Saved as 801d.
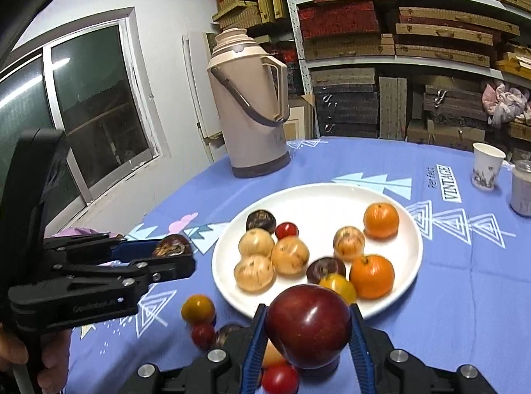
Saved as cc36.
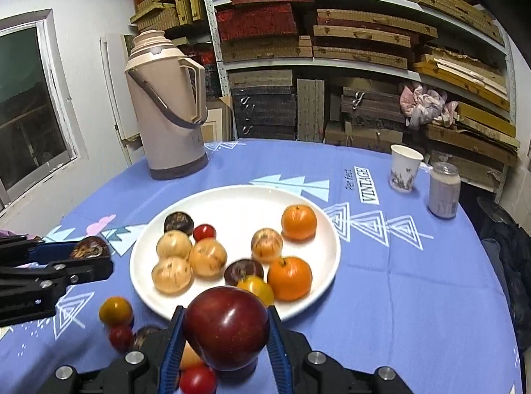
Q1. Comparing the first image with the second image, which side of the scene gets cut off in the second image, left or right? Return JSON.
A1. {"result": "left"}

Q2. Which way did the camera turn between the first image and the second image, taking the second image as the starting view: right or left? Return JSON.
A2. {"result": "left"}

